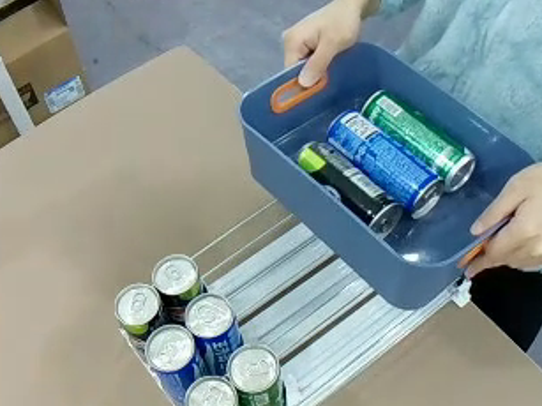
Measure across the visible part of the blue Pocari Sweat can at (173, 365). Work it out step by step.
Physical size ≈ 4.7 cm
Opposite edges: (157, 376), (196, 352)
Apparent size = √((196 - 157)² + (376 - 352)²) = 46 px
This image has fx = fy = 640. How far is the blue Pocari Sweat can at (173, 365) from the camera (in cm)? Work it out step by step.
Distance = focal length × physical size / apparent size = 640 × 4.7 / 46 = 65.4 cm
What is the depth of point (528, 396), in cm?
74.6
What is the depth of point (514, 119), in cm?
68.2
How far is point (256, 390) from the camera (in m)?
0.609
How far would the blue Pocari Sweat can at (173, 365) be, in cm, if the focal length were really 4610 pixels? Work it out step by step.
Distance = focal length × physical size / apparent size = 4610 × 4.7 / 46 = 471.0 cm
